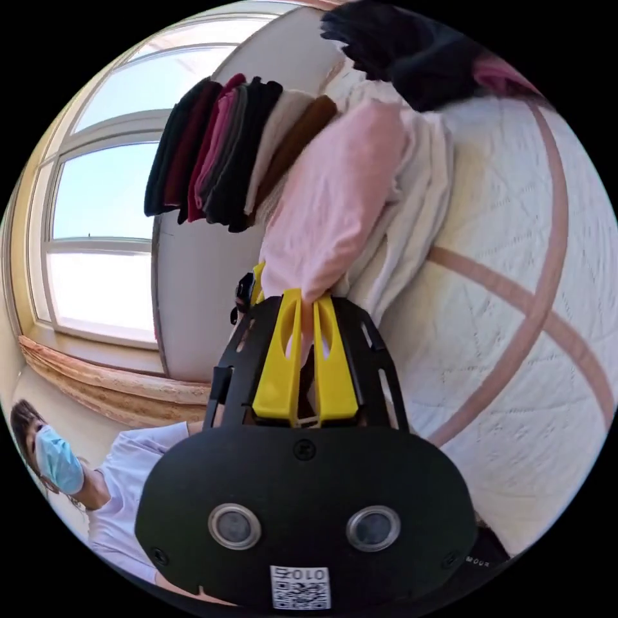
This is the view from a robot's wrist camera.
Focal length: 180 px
Operator: Tell me the distance from the camera to the spot at 282,464.
(A) 1.0 cm (B) 4.1 cm (C) 2.1 cm (D) 0.5 cm
Robot: (B)
Operator: Compute the depth of the spot at 285,437 in camera coordinates.
(A) 4.7 cm (B) 2.2 cm
Robot: (A)
Operator: Can you tell how far the spot at 244,430 is from the camera?
(A) 4.8 cm (B) 3.3 cm
Robot: (A)
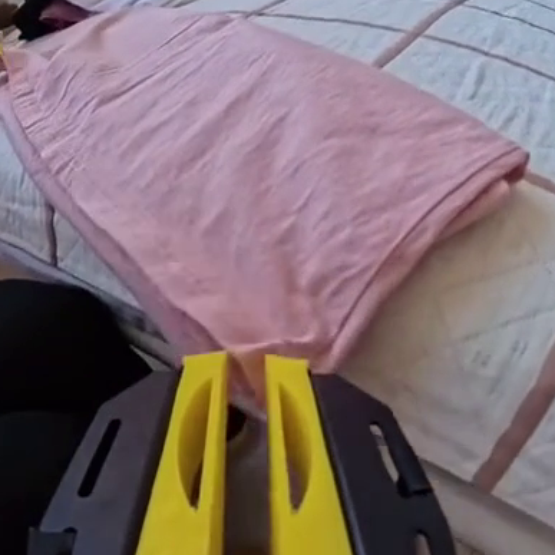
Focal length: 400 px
Operator: Tell me the distance from the camera to the spot at 532,340.
(A) 8.7 cm (B) 16.3 cm
Robot: (B)
Operator: Compute the depth of the spot at 549,204 in camera coordinates.
(A) 4.2 cm (B) 11.9 cm (C) 20.0 cm (D) 7.0 cm
Robot: (C)
Operator: Can you tell how far the spot at 148,185 is from the camera?
(A) 41.6 cm (B) 68.1 cm (C) 25.5 cm (D) 111.3 cm
Robot: (C)
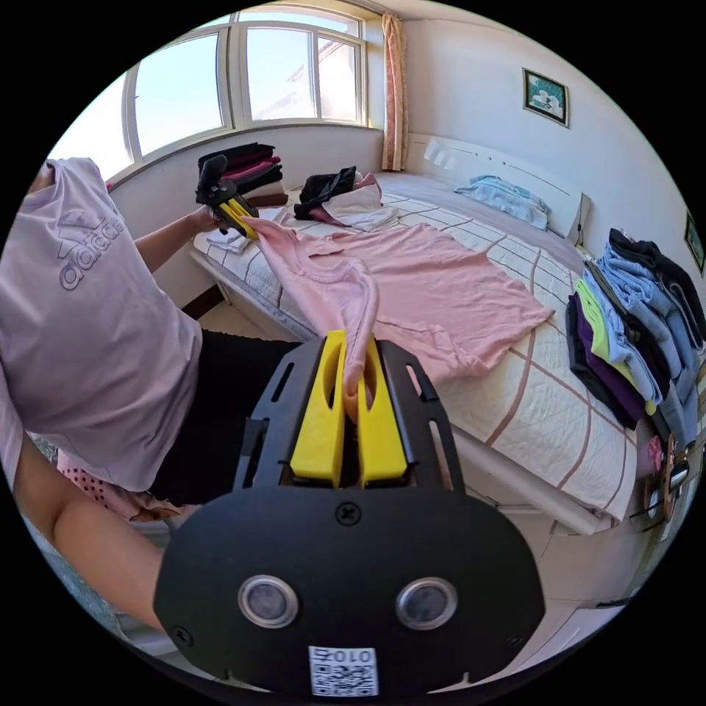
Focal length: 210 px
Operator: Tell me the distance from the camera to the spot at 483,355.
(A) 52.2 cm (B) 29.7 cm (C) 91.8 cm
Robot: (B)
Operator: Compute the depth of the spot at 284,401 in camera coordinates.
(A) 0.7 cm (B) 1.6 cm (C) 7.9 cm (D) 3.6 cm
Robot: (C)
Operator: Can you tell how far the spot at 514,225 is from the camera?
(A) 41.7 cm (B) 85.3 cm (C) 174.6 cm
Robot: (B)
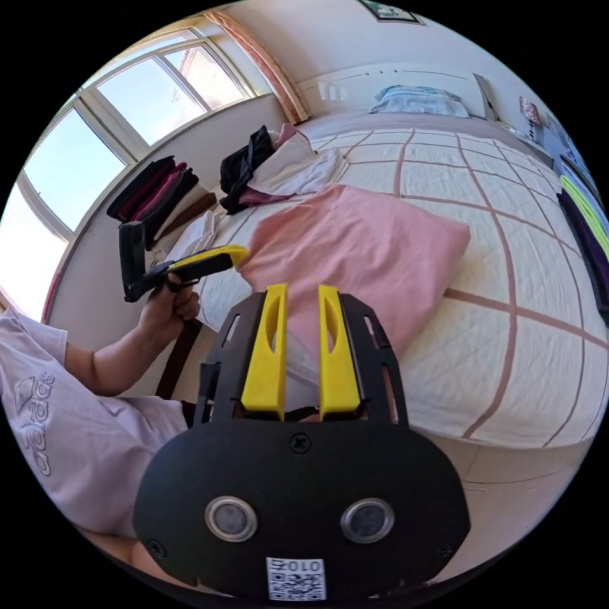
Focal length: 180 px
Operator: Tell me the distance from the camera to the spot at 318,217.
(A) 53.5 cm (B) 26.7 cm (C) 107.0 cm (D) 214.3 cm
Robot: (B)
Operator: Compute the depth of the spot at 301,370 in camera coordinates.
(A) 26.2 cm (B) 52.5 cm
Robot: (A)
Operator: Can you tell how far the spot at 186,245 is from the camera?
(A) 45.1 cm (B) 23.8 cm
Robot: (A)
